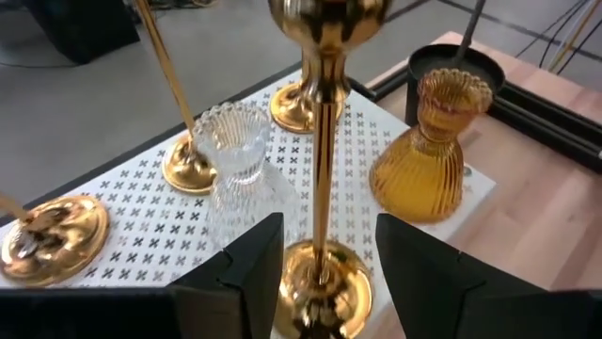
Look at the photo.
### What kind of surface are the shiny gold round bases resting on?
A white board with small holes

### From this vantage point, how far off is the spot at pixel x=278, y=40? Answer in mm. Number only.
2248

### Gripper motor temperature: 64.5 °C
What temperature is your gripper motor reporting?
My gripper motor is reporting 64.5 °C.

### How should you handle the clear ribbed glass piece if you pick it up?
Grip it gently, as it may break

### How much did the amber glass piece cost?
Can't tell from the photo

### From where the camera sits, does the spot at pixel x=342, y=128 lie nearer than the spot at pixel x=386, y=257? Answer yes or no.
No.

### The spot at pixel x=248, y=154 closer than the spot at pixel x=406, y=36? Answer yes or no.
Yes.

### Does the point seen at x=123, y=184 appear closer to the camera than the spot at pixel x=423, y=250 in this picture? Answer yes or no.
No.

